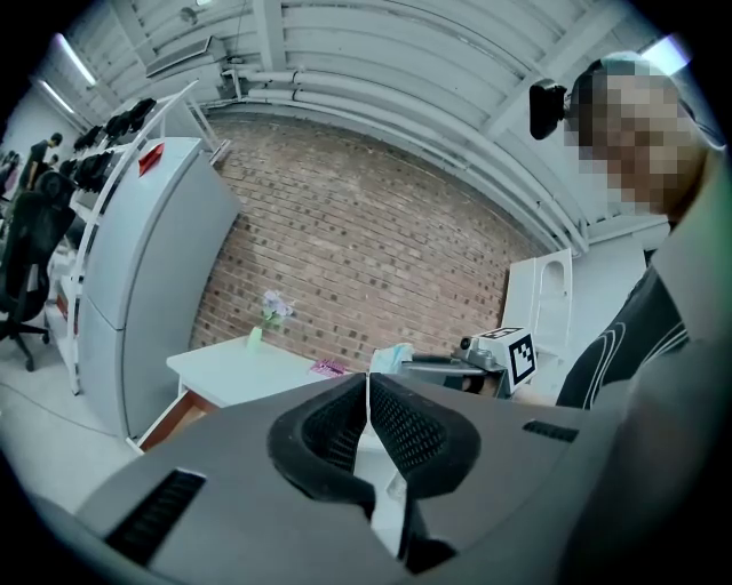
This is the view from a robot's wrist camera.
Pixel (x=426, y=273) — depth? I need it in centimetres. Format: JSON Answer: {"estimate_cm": 120.5}
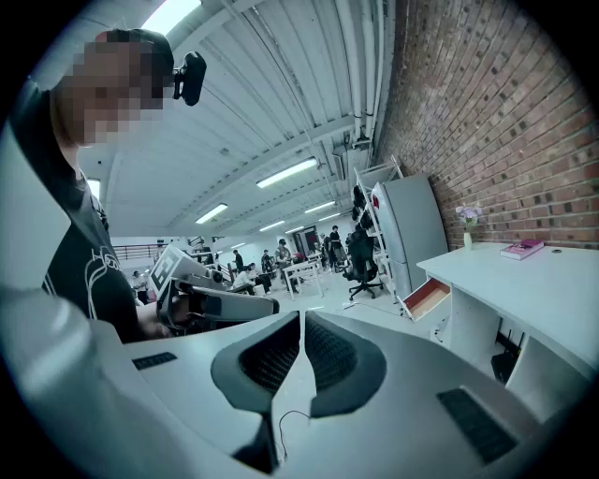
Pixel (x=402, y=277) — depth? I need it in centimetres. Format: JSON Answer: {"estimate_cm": 130.8}
